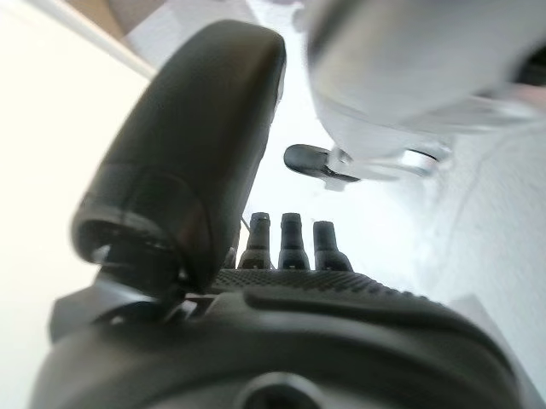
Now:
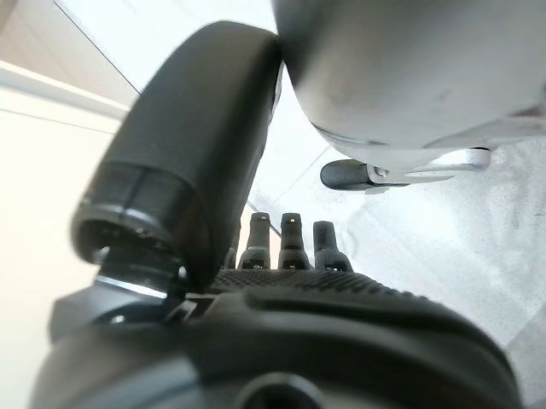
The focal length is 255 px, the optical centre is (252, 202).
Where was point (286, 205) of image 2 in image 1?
hidden
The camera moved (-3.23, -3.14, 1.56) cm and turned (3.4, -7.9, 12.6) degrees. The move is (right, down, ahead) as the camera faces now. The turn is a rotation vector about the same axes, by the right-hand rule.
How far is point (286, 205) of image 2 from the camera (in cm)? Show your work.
Match in image 1: hidden, so can't triangulate
Depth ≈ 70.3 cm
